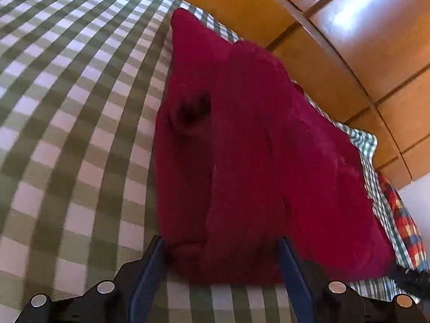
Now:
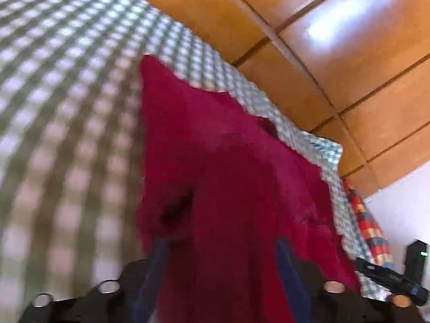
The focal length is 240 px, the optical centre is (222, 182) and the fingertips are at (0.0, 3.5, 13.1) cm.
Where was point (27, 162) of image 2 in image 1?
[28, 159]
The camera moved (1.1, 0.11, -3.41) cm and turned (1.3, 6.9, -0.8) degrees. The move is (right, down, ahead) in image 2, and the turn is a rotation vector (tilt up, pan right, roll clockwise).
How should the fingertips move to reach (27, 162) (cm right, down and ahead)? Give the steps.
Match in image 1: (28, 159)
Lens distortion: noticeable, but triangulation still works here
Without the rotation = (28, 159) rotated by (-1.3, -6.9, 0.8) degrees = (-24, 159)
Disparity in x = -24 - 27 = -51 px
Pixels from centre = -24 - 222 = -246 px
Depth = (focal length * move right - pixels from centre * move ahead) / disparity = (240 * 1.1 - (-246) * (-3.41)) / (-51) = (264 - 838.86) / (-51) = -574.86 / (-51) = 11.3 cm
Right of the camera ≈ -12.3 cm
Down from the camera ≈ -1.3 cm
Offset = (right, down, depth) - fingertips = (-12.3, -1.3, 11.3) - (0.0, 3.5, 13.1) = (-12.3, -4.8, -1.8) cm
Would the fingertips close on that exact spot? no
